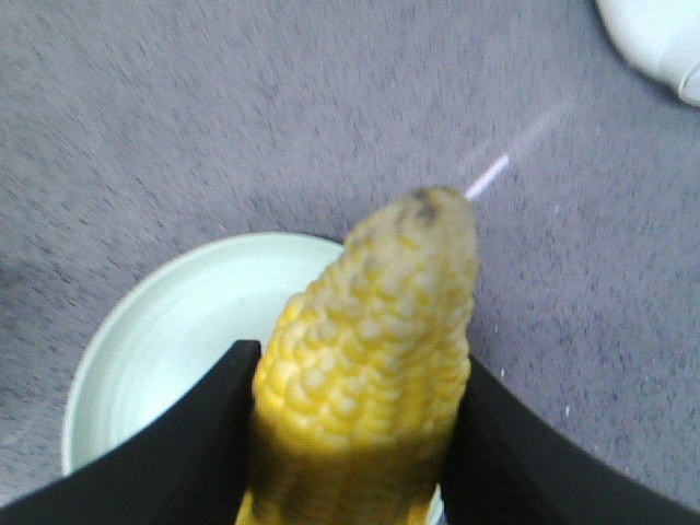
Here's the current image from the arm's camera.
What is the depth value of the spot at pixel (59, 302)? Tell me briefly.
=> 30.4 cm, roughly.
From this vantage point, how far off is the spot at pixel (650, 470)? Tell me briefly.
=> Around 34.6 cm.
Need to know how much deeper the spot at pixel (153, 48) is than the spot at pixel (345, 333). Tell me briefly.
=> Looks like 27.0 cm.
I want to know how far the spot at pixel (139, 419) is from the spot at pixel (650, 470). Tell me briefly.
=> Approximately 31.0 cm.
